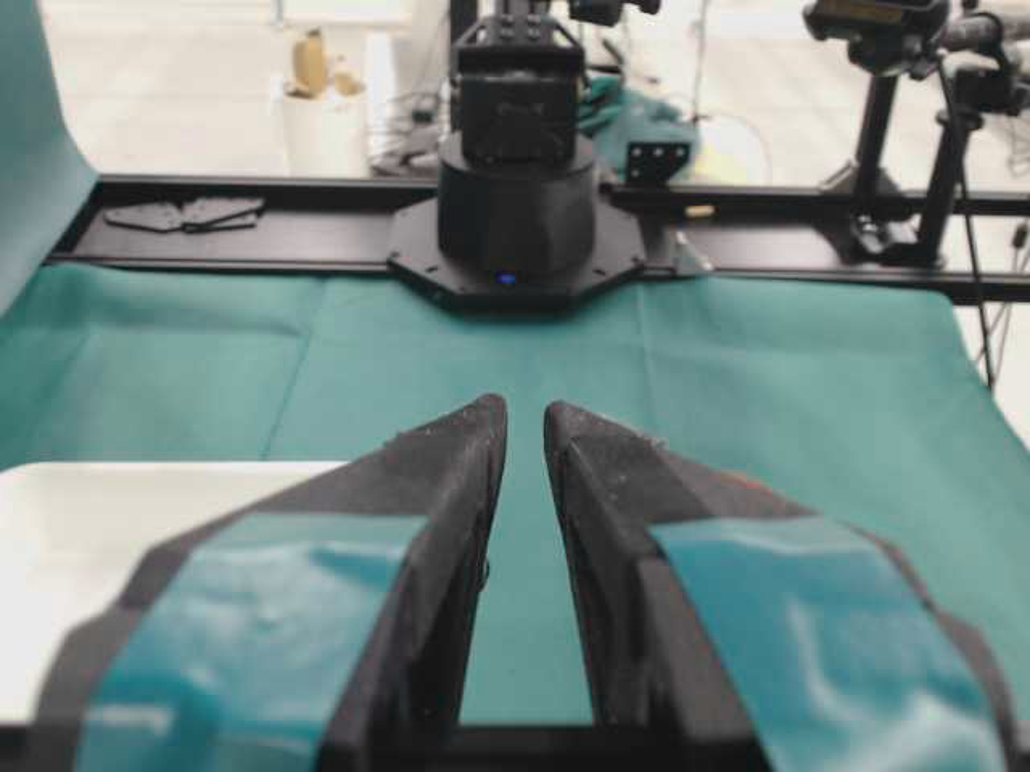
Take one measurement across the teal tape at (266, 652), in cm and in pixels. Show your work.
Actual size ≈ 1.6 cm
Edges: (156, 602), (344, 686)
Apparent size = √((344 - 156)² + (686 - 602)²) = 206 px
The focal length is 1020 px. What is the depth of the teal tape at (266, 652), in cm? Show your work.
Depth = focal length · actual size / apparent size = 1020 · 1.6 / 206 = 7.9 cm
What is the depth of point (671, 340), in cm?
76.1
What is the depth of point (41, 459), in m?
0.617
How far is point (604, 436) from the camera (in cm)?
13.5
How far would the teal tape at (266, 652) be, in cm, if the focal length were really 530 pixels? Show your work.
Depth = focal length · actual size / apparent size = 530 · 1.6 / 206 = 4.1 cm
